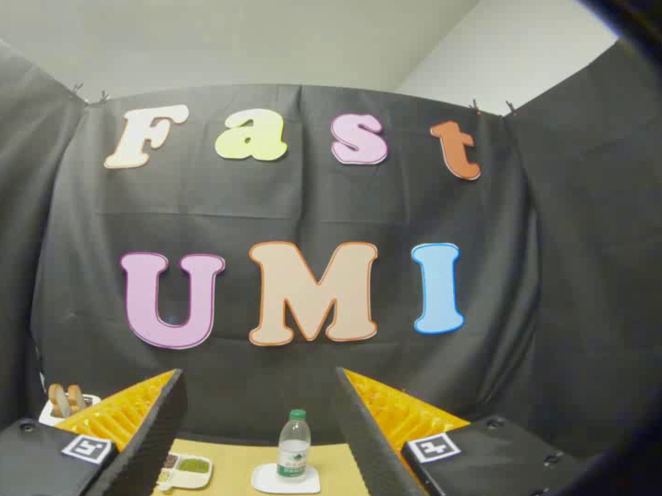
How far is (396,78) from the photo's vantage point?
2155 mm

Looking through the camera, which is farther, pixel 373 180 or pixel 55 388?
pixel 373 180

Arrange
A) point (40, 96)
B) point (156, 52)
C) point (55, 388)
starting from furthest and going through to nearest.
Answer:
1. point (156, 52)
2. point (40, 96)
3. point (55, 388)

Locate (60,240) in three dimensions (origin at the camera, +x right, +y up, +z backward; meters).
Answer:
(-0.847, 0.034, -0.680)

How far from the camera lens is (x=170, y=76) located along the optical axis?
1.65 meters

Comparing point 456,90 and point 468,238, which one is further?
point 456,90

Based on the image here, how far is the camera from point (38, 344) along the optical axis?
567 millimetres

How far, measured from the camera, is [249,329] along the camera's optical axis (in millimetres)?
741

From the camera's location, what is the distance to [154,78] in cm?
161.5

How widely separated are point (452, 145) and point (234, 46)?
5.506 feet

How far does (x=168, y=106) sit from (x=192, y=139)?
25.8 cm

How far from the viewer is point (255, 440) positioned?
66.1 cm

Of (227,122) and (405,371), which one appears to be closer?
(405,371)

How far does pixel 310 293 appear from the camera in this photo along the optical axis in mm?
792

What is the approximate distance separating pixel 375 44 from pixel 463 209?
178.4 centimetres

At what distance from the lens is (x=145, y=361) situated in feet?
2.16

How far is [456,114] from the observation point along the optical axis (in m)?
1.11

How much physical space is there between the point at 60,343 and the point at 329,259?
883 millimetres

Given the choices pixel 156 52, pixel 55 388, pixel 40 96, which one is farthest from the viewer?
pixel 156 52

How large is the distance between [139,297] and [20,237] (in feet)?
1.66

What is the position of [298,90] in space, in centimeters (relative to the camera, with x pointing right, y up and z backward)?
(-9.5, 69.8, -102.4)

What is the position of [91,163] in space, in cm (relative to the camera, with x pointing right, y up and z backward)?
(-81.9, 35.7, -78.3)

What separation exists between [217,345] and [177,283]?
22.4 centimetres
